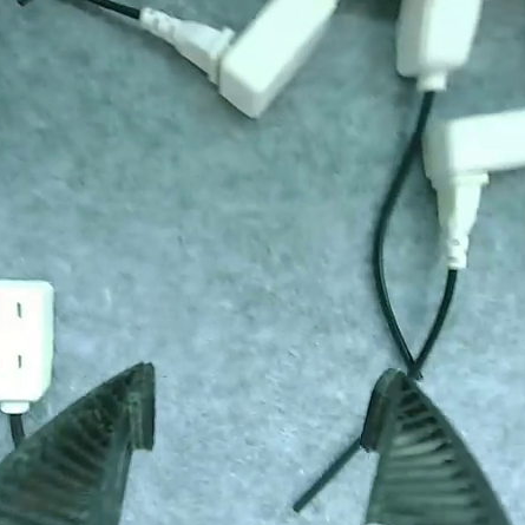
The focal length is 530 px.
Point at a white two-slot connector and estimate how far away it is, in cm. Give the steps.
Pixel: (11, 313)
Endpoints: (10, 280), (10, 413)
Apparent size = 413 - 280 = 133 px
Physical size ~ 5.7 cm
Depth = focal length * physical size / apparent size = 530 * 5.7 / 133 = 22.7 cm
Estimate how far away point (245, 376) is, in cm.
23.3
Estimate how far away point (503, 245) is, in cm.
22.8
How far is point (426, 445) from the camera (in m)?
0.096
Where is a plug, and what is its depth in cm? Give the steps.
Pixel: (435, 30)
Endpoints: (396, 45), (472, 45)
Apparent size = 472 - 396 = 76 px
Physical size ~ 3.0 cm
Depth = focal length * physical size / apparent size = 530 * 3.0 / 76 = 20.9 cm
